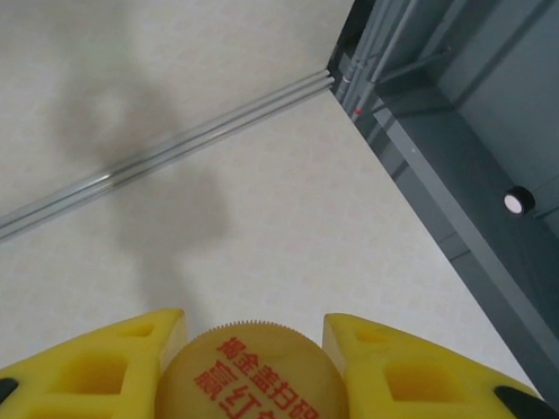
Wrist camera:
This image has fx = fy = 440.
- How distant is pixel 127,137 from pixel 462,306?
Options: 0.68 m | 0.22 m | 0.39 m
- 0.68 m
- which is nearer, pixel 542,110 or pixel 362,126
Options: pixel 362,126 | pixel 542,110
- pixel 542,110
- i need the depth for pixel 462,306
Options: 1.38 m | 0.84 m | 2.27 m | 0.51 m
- 0.84 m
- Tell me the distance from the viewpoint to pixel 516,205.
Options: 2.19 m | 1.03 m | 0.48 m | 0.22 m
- 2.19 m
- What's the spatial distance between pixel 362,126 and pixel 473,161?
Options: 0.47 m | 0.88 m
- 0.88 m
